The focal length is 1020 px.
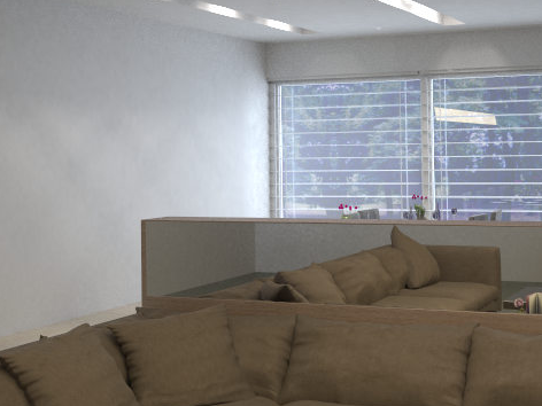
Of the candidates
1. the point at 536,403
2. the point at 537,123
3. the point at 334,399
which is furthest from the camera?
the point at 537,123

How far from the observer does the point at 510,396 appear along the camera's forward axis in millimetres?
3354

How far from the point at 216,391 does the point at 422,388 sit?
0.72m

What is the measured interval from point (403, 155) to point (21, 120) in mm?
4571

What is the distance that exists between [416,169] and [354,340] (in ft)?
23.7

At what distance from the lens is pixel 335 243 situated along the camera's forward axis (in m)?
4.00

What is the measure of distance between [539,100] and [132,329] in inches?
288

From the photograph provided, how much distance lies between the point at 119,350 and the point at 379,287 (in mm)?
1000

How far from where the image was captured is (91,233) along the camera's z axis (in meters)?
8.38

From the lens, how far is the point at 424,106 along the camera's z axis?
1056cm

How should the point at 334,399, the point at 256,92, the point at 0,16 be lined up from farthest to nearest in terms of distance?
1. the point at 256,92
2. the point at 0,16
3. the point at 334,399

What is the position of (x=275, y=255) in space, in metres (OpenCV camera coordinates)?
(0.02, 0.21, 4.12)

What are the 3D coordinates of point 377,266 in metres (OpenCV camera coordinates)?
(0.41, 0.24, 3.93)

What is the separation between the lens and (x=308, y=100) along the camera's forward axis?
1122 centimetres

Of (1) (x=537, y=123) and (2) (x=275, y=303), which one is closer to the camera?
(2) (x=275, y=303)

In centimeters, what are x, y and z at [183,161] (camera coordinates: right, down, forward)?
(-83, -40, 967)

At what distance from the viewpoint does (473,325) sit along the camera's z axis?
361 centimetres

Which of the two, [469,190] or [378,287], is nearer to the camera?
[378,287]

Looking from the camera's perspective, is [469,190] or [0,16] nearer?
[0,16]

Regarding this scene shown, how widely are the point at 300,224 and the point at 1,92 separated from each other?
3990mm

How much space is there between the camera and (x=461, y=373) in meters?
3.51

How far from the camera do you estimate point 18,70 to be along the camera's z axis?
24.7 ft

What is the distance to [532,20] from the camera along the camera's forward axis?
30.8 ft
